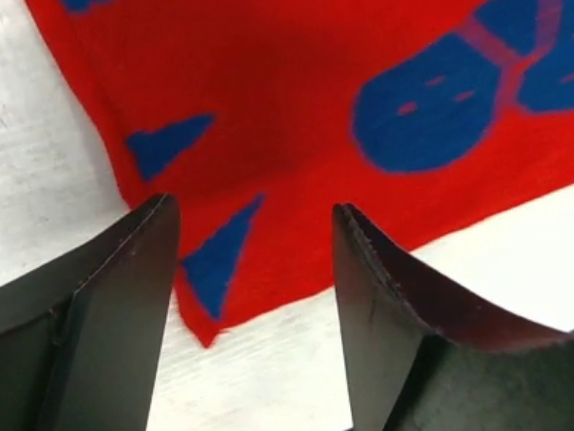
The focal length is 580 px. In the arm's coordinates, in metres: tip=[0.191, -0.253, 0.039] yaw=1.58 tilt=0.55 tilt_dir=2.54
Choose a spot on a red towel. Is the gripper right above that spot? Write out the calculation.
Red towel: pixel (420, 6)
Where the gripper would land: (227, 168)
Error right in the picture: about 0.058 m
Error up in the picture: about 0.044 m
Picture right, in the arm's axes = (cos(yaw), sin(yaw)) = (cos(1.58), sin(1.58)) = (-0.009, 1.000)
Picture up, in the arm's axes = (-sin(yaw), cos(yaw)) = (-1.000, -0.009)
Move = error right * picture right + error up * picture up = 0.058 * (-0.009, 1.000) + 0.044 * (-1.000, -0.009) = (-0.045, 0.058) m
Goal = tip + move = (0.191, -0.253) + (-0.045, 0.058) = (0.146, -0.195) m
Distance to move = sqrt((-0.045)^2 + 0.058^2) = 0.073 m
Lined up (within 0.02 m)? 0.073 >= 0.02, so no
